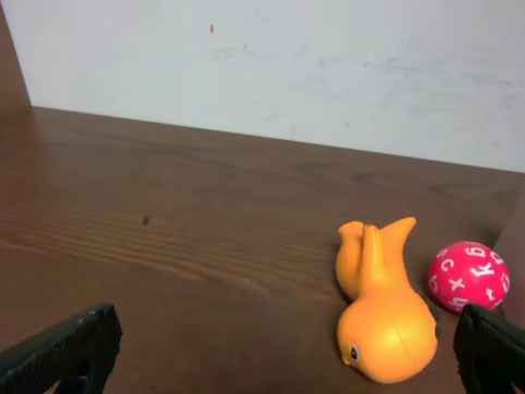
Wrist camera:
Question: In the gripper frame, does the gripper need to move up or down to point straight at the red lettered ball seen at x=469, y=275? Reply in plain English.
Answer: Shift down.

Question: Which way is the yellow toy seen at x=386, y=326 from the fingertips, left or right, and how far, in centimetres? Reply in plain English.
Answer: Best guess: 7.1 cm right.

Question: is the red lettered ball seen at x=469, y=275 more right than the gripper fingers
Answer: Yes

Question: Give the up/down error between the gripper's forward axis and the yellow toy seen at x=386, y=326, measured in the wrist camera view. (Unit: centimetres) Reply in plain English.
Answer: The yellow toy seen at x=386, y=326 is 11.0 cm down.

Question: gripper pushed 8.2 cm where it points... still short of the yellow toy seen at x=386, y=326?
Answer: Yes

